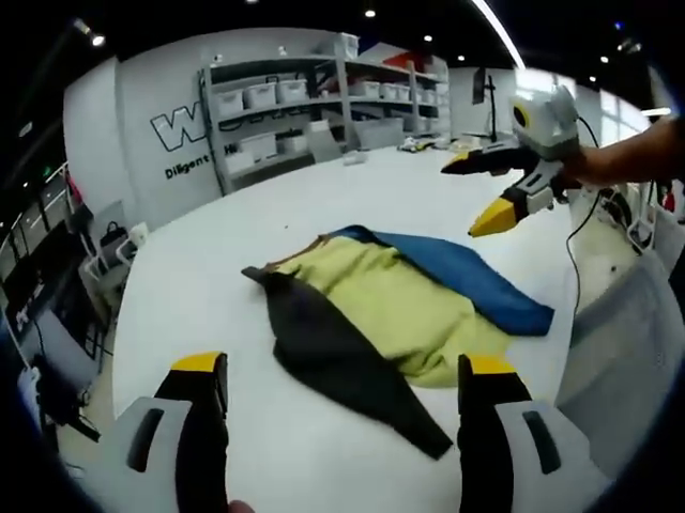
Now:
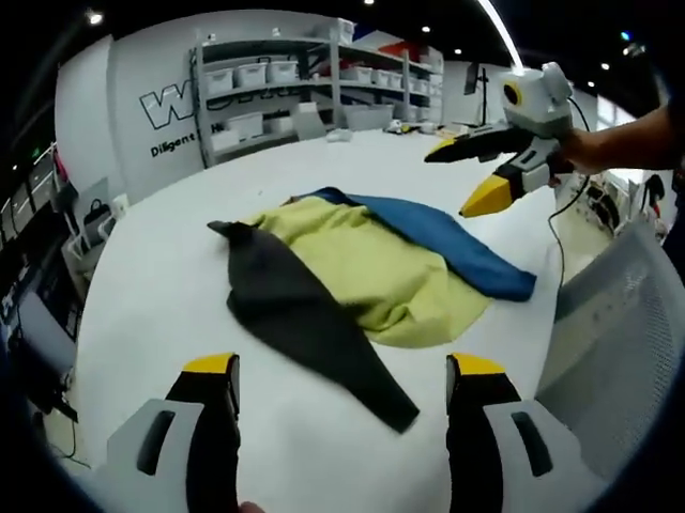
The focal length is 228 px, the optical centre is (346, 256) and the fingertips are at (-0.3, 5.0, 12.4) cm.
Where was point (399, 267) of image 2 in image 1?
[432, 314]
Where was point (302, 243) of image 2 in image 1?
[339, 291]
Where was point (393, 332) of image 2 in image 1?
[429, 377]
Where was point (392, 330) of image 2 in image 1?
[428, 375]
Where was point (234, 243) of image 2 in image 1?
[271, 290]
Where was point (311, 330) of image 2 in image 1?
[359, 380]
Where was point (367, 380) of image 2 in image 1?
[405, 414]
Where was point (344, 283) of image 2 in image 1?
[384, 335]
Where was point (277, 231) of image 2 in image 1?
[314, 281]
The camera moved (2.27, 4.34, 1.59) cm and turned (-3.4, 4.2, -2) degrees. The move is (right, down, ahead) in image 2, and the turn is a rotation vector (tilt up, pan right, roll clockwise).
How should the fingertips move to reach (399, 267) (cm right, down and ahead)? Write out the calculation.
Match in image 1: (432, 314)
Lens distortion: too large to triangulate
Depth ≈ 25.7 cm
Right of the camera = (x - centre x) × depth / focal length = (399 - 346) × 25.7 / 228 = 6.0 cm
Down from the camera = (y - centre y) × depth / focal length = (267 - 256) × 25.7 / 228 = 1.2 cm
From the fingertips = (right, down, depth) - fingertips = (6.0, 1.2, 25.7) - (-0.3, 5.0, 12.4) = (6.3, -3.8, 13.3) cm
Between the fingers? no
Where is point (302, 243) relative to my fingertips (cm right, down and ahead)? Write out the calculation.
Match in image 1: (339, 291)
Lens distortion: small
Corrected for the turn = (339, 291) rotated by (3.4, -4.2, 2) degrees = (321, 277)
Disparity in y = 277 - 243 = 34 px
Pixels from centre = 277 - 256 = 21 px
Depth = (focal length × move down - pixels from centre × move ahead) / disparity = (228 × 4.34 - 21 × 1.59) / 34 = (989.52 - 33.39) / 34 = 956.13 / 34 = 28.1 cm
Right of the camera ≈ -5.6 cm
Down from the camera ≈ -1.7 cm
From the fingertips = (right, down, depth) - fingertips = (-5.6, -1.7, 28.1) - (-0.3, 5.0, 12.4) = (-5.3, -6.7, 15.7) cm
Between the fingers? no
